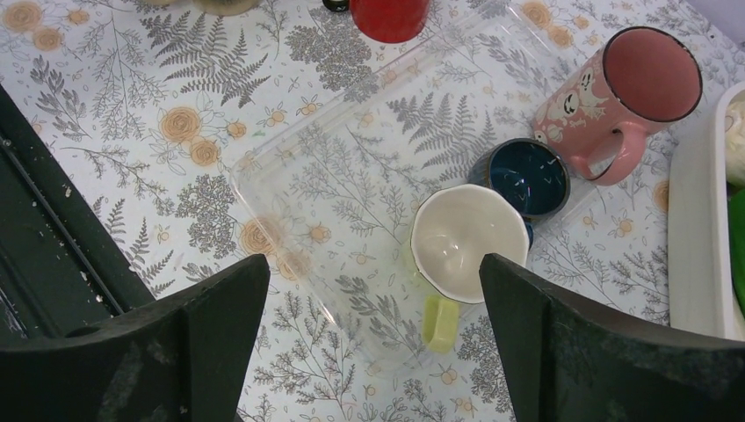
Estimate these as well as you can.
> Would a robot that believes the dark blue mug seen at (x=521, y=169) is further right than the pink mug seen at (x=634, y=90) in this view be mistaken?
yes
> If the red mug seen at (x=389, y=19) slid into the pink mug seen at (x=634, y=90), which way would the pink mug seen at (x=634, y=90) get knocked from the camera's view, left or right?
right
> In standard image coordinates, where y grows downward, which of the pink mug seen at (x=634, y=90) or the dark blue mug seen at (x=521, y=169) has the smaller y value?
the pink mug
> Turned a quarter turn clockwise, would the dark blue mug seen at (x=521, y=169) sit above the red mug seen at (x=389, y=19) in the picture?
no
